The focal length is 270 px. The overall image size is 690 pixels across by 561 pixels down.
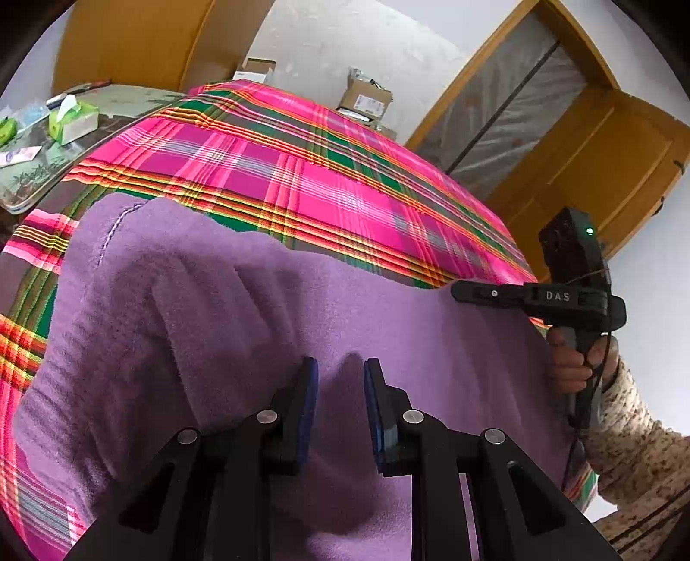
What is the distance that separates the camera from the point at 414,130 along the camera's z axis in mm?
1158

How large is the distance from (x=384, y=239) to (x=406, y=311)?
3.75 inches

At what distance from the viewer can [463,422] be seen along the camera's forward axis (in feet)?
0.48

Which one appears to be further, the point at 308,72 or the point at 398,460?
the point at 308,72

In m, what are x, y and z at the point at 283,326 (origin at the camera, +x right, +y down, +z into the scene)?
(-0.027, 0.013, 0.115)

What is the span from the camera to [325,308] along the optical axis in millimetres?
133

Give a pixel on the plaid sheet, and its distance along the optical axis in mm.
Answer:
(276, 173), 223 mm

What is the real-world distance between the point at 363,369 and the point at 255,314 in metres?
0.06

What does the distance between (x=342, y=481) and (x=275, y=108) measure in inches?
17.90

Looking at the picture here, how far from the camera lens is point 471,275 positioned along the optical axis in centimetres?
30.3

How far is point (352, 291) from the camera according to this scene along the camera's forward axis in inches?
5.84

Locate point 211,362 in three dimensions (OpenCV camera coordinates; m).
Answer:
(-0.048, 0.024, 0.085)

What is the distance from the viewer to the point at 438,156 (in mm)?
1513

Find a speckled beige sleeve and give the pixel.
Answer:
(634, 436)

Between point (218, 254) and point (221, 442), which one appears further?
point (218, 254)

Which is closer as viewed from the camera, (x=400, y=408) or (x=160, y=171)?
(x=400, y=408)

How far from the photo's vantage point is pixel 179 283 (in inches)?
3.36

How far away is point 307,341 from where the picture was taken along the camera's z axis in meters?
0.12

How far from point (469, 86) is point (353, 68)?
756 mm
